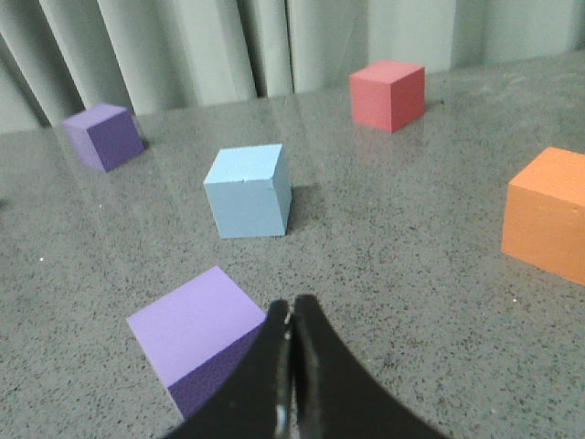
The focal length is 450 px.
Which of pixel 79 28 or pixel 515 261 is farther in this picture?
pixel 79 28

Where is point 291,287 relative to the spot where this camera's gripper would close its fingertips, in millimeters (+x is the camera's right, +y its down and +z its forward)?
(-2, 28, 225)

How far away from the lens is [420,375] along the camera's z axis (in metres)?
0.265

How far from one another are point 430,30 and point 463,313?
1.583 feet

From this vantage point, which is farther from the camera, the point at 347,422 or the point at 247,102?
the point at 247,102

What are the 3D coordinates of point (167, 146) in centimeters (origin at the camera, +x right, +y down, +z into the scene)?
(-16.0, -8.2, 59.1)

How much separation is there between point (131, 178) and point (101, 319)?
0.224 meters

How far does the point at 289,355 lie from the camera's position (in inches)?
3.40

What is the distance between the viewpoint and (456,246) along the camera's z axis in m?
0.349

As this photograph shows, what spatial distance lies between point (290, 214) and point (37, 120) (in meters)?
0.538

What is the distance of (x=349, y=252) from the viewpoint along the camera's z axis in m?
0.363

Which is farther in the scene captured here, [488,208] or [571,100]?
[571,100]

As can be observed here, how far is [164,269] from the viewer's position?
1.260 feet

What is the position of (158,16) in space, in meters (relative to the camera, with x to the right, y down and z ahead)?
(-0.192, -0.281, 0.663)

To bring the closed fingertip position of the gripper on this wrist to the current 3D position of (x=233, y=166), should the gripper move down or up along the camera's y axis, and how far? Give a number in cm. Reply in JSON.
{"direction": "up", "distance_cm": 6.8}

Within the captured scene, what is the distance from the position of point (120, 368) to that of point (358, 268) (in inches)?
7.20

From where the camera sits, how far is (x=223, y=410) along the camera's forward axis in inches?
2.68

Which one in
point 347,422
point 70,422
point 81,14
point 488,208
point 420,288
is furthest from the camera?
point 81,14

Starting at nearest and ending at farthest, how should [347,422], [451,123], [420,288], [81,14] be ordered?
[347,422], [420,288], [451,123], [81,14]

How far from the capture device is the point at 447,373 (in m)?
0.263

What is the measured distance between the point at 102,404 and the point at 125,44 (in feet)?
1.748

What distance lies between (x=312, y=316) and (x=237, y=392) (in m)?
0.031

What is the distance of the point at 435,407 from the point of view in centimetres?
24.8

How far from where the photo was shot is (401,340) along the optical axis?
287 millimetres

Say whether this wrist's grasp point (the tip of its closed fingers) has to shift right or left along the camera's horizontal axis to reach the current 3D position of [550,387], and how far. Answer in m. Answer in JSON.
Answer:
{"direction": "right", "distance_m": 0.139}

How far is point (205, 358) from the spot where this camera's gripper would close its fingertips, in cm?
12.5

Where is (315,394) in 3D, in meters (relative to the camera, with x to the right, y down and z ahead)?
(0.004, 0.030, 0.072)
